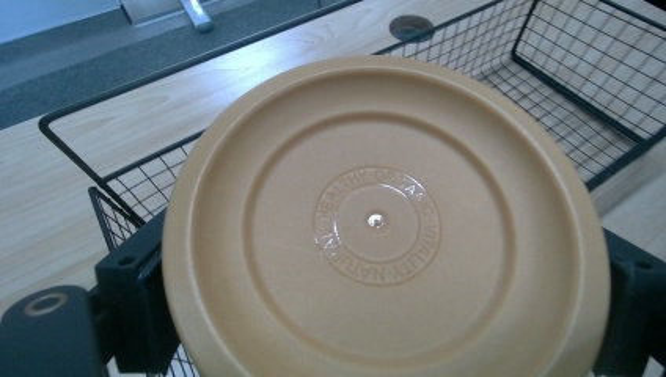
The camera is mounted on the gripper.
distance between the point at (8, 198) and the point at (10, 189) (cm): 0.9
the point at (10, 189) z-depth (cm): 26.9
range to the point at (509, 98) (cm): 31.0
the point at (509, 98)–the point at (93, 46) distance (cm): 156.0
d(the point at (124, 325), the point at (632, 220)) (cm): 31.8
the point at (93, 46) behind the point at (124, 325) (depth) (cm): 125.3
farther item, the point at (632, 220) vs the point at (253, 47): point at (253, 47)
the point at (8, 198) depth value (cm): 26.5
